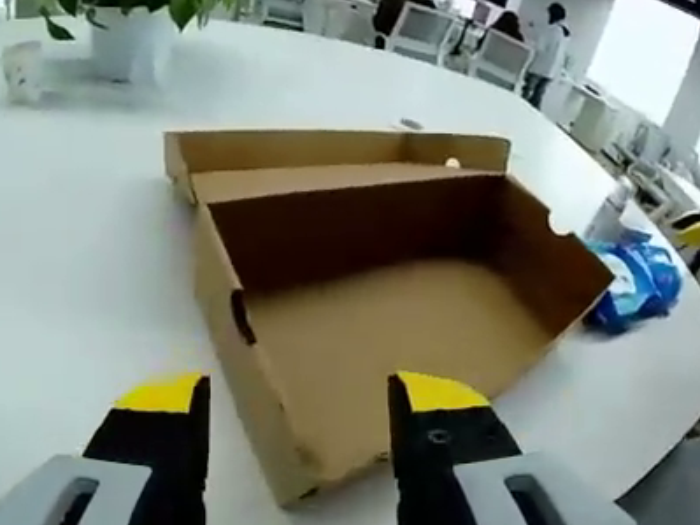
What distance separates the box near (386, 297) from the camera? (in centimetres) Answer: 29.8 centimetres from the camera.
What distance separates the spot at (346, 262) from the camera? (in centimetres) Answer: 29.7 centimetres from the camera.
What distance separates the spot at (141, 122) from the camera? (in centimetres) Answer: 38.0 centimetres from the camera.
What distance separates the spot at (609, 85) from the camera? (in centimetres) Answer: 381.3 centimetres from the camera.
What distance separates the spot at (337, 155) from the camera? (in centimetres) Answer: 39.8 centimetres from the camera.
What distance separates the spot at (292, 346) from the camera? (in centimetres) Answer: 24.2 centimetres from the camera.
